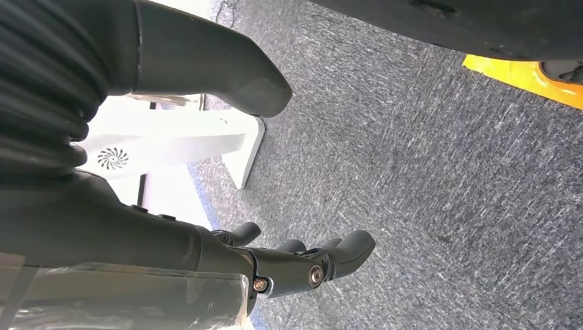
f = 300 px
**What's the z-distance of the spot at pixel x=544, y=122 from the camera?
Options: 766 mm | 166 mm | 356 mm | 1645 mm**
356 mm

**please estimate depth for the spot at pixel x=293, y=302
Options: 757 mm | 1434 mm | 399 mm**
757 mm

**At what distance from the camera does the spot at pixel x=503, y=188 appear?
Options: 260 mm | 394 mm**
394 mm

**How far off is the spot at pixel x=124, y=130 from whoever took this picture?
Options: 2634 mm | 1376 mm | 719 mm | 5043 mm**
719 mm

